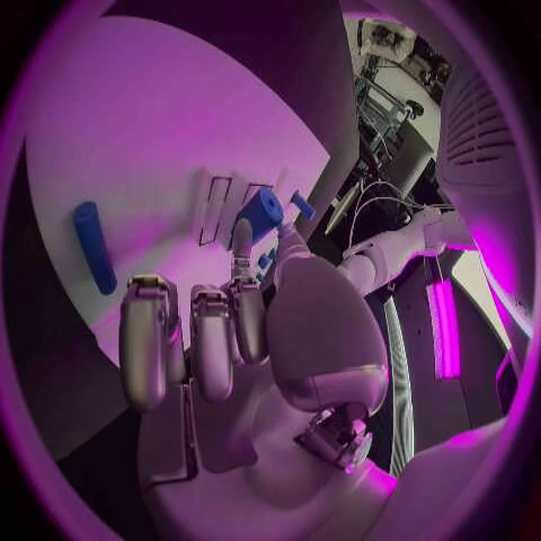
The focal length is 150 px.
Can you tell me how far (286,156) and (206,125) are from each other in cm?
11.5

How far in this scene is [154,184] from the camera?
75 millimetres

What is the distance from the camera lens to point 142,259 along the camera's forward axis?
0.321 ft

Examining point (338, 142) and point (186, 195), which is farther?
point (338, 142)

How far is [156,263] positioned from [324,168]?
330 mm

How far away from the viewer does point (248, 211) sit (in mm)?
128

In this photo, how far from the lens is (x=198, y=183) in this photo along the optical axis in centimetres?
10.3

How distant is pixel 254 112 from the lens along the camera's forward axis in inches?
3.76

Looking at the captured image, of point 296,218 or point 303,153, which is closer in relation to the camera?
point 303,153

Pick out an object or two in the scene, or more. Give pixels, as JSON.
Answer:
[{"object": "blue peg", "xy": [94, 246]}, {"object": "board", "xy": [135, 125]}, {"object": "cylinder", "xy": [262, 212]}]

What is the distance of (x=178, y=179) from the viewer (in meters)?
0.088

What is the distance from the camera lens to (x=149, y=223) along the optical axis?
88mm

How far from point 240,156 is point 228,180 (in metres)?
0.026

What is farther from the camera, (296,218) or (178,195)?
(296,218)

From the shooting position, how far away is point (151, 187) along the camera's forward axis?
75mm

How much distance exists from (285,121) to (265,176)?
0.054m

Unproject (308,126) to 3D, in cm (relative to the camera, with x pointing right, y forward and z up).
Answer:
(5.3, 15.6, 14.6)

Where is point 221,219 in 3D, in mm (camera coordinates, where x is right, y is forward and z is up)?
(-41, 132, 37)
